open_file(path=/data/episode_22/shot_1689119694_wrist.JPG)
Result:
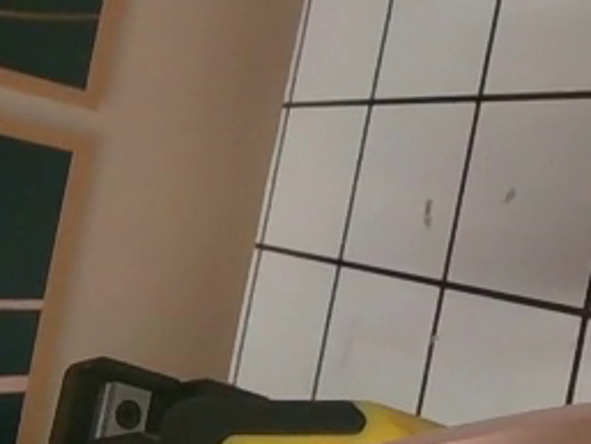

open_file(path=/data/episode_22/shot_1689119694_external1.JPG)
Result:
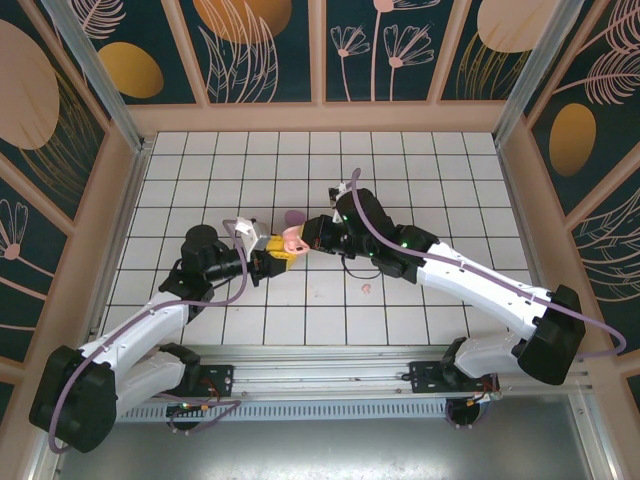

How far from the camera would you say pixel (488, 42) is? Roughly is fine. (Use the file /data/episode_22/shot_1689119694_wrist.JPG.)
Close to 48 cm.
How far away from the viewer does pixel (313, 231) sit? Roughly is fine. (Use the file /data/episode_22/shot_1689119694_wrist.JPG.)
I'd say 59 cm.
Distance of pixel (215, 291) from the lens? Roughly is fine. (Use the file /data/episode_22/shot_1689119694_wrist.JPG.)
It's roughly 71 cm from the lens.
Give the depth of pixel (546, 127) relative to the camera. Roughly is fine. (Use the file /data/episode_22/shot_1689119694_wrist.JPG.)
It's roughly 43 cm from the lens.
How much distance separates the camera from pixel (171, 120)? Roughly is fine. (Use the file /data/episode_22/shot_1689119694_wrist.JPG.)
Pixel (171, 120) sits about 70 cm away.
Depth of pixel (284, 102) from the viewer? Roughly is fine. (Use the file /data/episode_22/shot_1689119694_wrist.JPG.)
Pixel (284, 102) sits about 66 cm away.
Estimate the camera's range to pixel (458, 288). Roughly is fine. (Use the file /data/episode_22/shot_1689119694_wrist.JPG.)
Depth: 46 cm.
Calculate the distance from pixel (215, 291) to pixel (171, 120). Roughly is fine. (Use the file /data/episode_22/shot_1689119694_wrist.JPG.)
13 cm
